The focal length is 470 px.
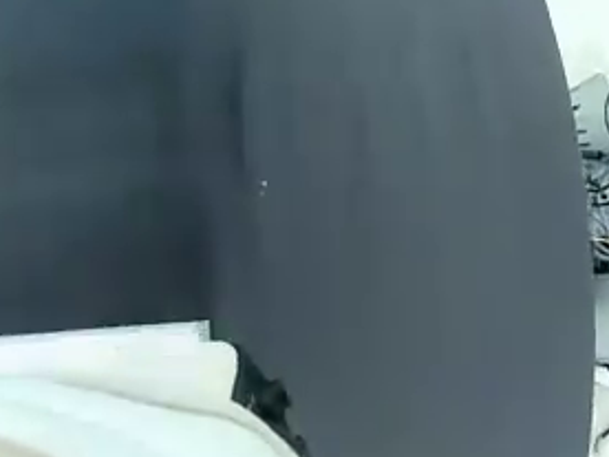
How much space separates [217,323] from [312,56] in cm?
26.5

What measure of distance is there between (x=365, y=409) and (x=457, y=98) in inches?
12.55

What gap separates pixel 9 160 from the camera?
1.251ft

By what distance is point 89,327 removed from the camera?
36.8cm

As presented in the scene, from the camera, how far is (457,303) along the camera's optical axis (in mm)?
415

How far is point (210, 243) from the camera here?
0.39m

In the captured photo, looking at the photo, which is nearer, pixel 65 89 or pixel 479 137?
pixel 65 89

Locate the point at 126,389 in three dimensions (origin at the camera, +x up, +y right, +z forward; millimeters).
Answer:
(-31, -36, 84)

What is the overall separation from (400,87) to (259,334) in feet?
0.89

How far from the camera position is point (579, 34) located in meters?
1.42

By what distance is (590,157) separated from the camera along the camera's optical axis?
3.664 feet

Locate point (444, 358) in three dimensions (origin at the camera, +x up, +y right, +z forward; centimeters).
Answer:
(-11.8, 13.1, 40.6)

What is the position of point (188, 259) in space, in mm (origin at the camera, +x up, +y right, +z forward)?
(-24, -99, 389)

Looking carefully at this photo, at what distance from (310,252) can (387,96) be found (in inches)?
6.74

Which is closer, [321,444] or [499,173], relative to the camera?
[321,444]

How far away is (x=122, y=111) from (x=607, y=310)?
1150 mm

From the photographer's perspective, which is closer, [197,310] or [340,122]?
[197,310]

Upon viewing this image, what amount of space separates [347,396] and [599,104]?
1.08 metres

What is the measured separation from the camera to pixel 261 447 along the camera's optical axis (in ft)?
0.26

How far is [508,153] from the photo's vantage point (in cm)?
44.6

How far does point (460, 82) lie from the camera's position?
45.0cm
